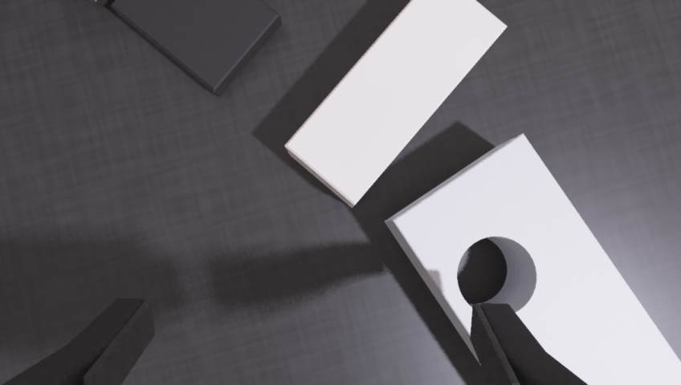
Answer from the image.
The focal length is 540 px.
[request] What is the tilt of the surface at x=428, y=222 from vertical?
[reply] About 90 deg
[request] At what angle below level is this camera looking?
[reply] About 86 deg
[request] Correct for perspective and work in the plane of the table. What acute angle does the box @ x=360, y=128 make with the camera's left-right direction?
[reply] About 50 deg
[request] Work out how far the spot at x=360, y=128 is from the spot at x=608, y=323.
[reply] About 113 millimetres
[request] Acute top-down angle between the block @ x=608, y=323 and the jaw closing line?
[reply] About 56 deg
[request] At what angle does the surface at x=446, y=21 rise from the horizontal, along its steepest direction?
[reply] About 0 deg
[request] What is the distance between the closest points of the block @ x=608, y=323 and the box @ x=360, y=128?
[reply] About 14 millimetres
